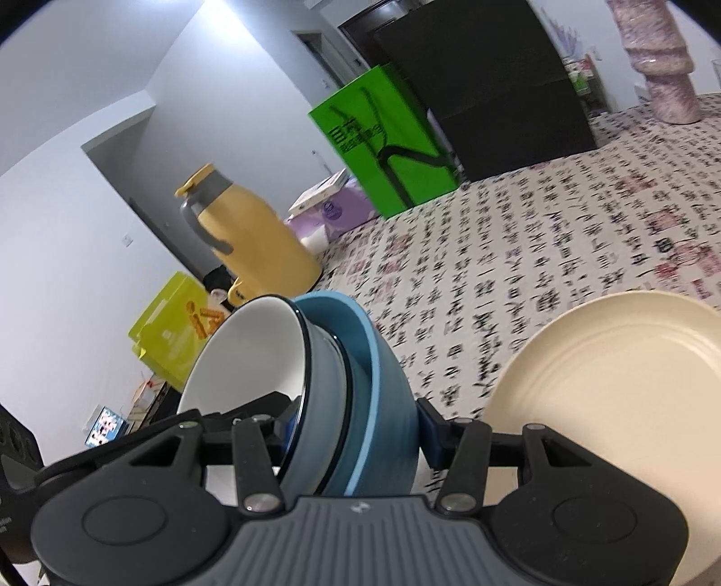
Can you estimate how far the spot at pixel 314,401 is from the spot at pixel 399,441? Measure in centimeters. Roughly is fine.
3

distance camera the spot at pixel 146,461
Measure in centimeters. Roughly is fine.
7

Tell me the distance from the viewpoint to the spot at pixel 447,60. Measure in centimeters. Roughly is fine.
41

Which of these two is further from the camera: the spot at pixel 506,425, the spot at pixel 149,235?
spot at pixel 149,235

Who is nearer to the camera, the spot at pixel 314,401 or the spot at pixel 580,466?
spot at pixel 580,466

please estimate depth for the spot at pixel 399,441
Measure in centimeters. Roughly is fine.
11

Next, the distance between the spot at pixel 506,425 and the spot at pixel 447,60. Measure in centimeters. Roughly is fine.
55

